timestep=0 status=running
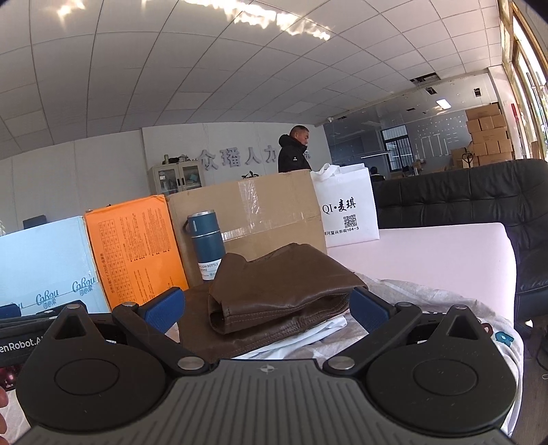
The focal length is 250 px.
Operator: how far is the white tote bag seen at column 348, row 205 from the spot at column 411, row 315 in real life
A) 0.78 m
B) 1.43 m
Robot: A)
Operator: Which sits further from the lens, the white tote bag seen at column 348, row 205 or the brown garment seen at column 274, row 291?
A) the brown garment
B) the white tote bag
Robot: B)
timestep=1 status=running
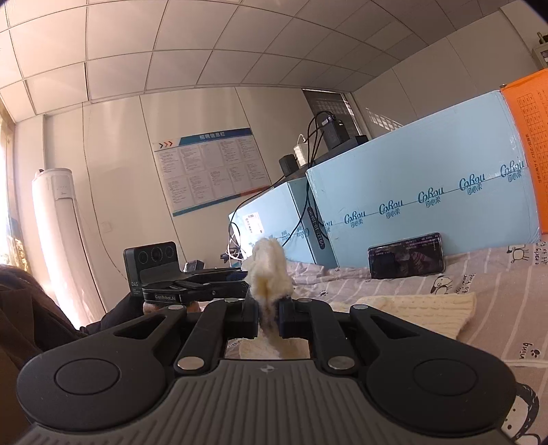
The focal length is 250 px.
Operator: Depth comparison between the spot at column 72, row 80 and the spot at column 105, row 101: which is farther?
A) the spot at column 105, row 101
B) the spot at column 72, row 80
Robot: A)
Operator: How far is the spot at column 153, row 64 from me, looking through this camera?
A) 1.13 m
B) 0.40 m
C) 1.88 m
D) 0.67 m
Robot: C)
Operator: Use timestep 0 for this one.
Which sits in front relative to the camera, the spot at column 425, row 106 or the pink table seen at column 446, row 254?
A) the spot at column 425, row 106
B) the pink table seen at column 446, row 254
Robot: B)
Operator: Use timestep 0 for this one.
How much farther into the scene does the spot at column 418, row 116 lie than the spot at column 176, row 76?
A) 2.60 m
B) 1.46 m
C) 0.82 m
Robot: A)
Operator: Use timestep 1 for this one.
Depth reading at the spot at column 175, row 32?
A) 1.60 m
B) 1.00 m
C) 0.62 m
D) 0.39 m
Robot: A)
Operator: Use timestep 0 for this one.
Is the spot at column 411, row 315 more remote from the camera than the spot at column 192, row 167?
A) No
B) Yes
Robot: A)
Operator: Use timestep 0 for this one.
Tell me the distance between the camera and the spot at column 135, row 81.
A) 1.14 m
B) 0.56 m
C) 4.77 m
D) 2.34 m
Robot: D)
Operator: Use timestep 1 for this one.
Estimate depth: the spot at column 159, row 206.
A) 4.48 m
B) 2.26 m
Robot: B)
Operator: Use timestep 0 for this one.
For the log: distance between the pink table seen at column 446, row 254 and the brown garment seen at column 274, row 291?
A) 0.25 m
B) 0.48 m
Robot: B)
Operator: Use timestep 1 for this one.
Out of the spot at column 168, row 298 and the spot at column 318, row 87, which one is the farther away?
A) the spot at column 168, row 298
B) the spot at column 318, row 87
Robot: B)
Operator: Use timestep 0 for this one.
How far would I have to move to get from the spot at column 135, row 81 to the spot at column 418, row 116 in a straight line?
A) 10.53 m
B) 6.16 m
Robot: B)
